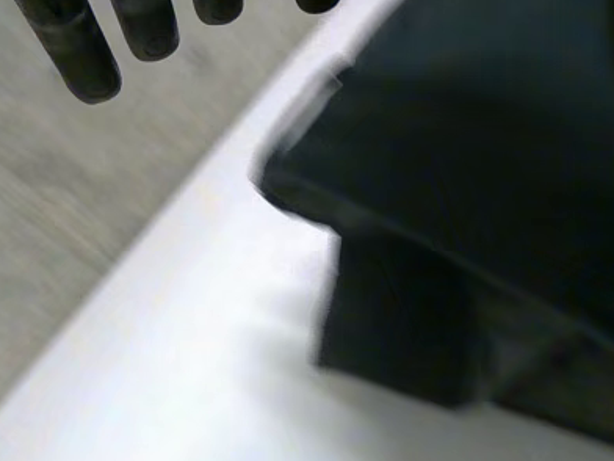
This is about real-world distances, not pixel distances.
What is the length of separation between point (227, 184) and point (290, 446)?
307mm

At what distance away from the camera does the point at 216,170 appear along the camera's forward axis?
22.16 inches

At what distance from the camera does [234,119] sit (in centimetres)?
63.9

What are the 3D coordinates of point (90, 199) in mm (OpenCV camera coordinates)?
(-198, -28, 570)

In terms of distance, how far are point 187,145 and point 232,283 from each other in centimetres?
28.6

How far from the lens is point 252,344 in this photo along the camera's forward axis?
29.9cm

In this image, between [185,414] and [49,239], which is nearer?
[185,414]

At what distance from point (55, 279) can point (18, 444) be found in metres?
0.163

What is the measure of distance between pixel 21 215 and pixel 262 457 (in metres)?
0.396

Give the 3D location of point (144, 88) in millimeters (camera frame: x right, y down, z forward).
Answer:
(-154, -135, 592)

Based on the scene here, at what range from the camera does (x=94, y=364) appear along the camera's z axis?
43.8 centimetres

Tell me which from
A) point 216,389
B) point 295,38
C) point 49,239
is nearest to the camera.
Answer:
point 216,389

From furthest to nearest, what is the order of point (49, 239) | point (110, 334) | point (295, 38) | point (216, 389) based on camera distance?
point (295, 38) → point (49, 239) → point (110, 334) → point (216, 389)

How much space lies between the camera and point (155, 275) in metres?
0.477

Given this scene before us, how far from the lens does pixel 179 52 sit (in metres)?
0.607

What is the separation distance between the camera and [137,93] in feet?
1.931

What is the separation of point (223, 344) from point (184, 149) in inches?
13.15

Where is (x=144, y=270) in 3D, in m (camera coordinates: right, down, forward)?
(-0.132, 0.033, 0.507)

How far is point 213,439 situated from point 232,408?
1.5cm

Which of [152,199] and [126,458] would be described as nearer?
[126,458]

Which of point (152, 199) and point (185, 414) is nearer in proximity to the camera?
point (185, 414)

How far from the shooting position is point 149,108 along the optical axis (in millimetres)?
595

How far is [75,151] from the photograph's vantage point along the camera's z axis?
1.847 feet
